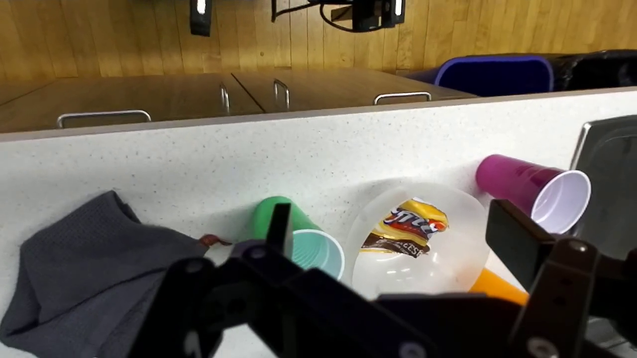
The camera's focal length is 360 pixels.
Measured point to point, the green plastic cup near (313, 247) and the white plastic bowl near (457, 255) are 10 inches apart.
